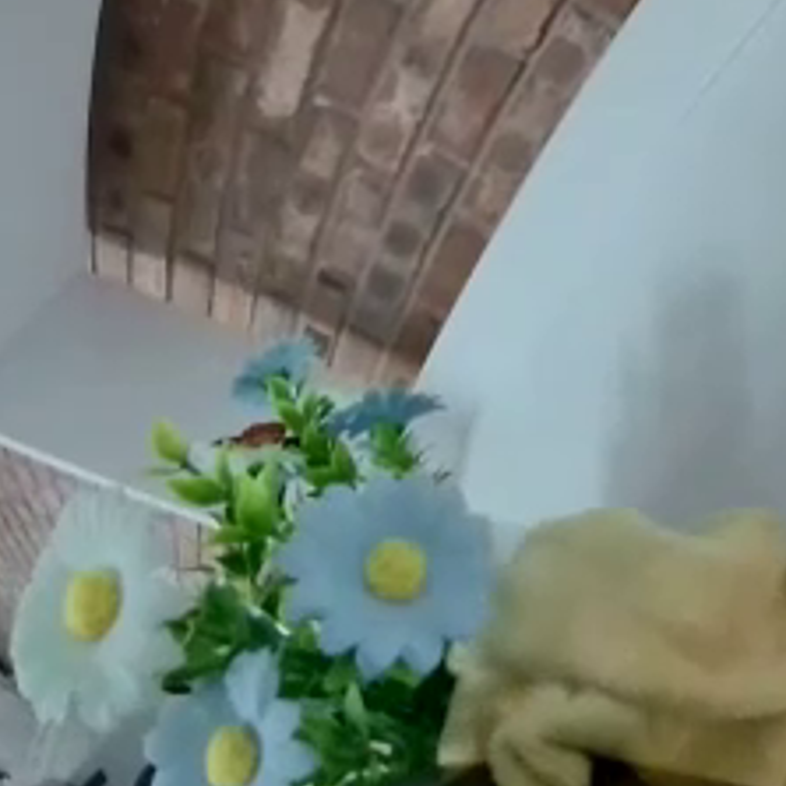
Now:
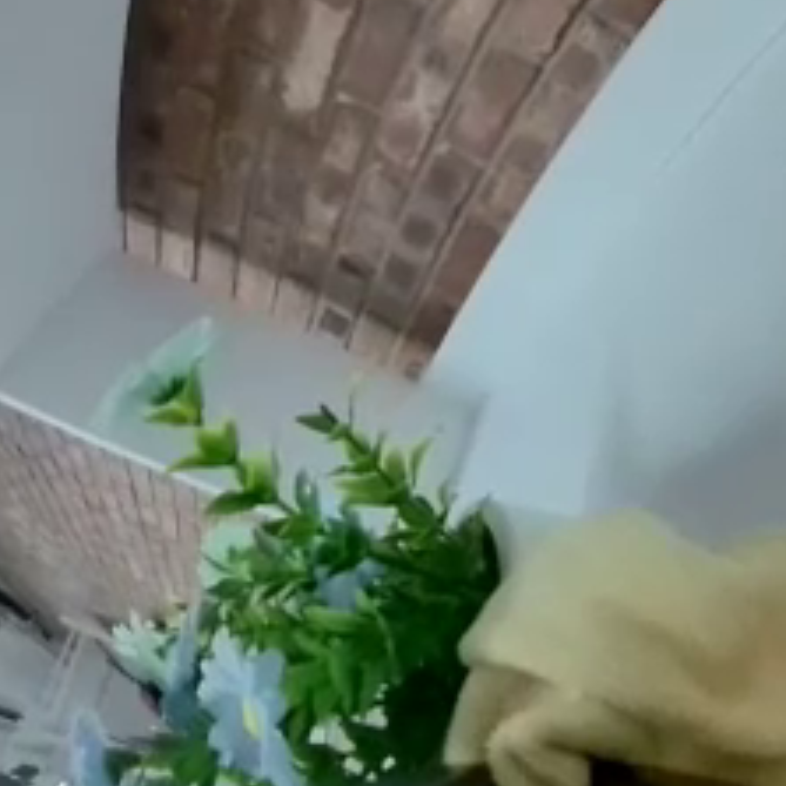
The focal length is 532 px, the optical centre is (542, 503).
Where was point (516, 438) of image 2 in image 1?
[504, 453]
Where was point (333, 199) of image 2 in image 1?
[311, 208]
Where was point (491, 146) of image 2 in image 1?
[475, 146]
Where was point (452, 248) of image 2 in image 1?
[437, 255]
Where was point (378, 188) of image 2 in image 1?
[359, 195]
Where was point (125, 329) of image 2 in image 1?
[95, 351]
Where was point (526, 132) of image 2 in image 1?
[511, 130]
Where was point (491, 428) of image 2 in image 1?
[481, 443]
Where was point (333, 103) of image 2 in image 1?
[310, 107]
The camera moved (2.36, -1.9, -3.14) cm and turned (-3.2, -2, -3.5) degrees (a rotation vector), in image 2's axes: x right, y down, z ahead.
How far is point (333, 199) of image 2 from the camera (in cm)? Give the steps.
In image 1: (311, 208)
Lens distortion: too large to triangulate
Estimated depth ≈ 53.7 cm
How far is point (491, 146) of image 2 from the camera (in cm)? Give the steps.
In image 1: (475, 146)
Lens distortion: too large to triangulate
Estimated depth ≈ 47.7 cm
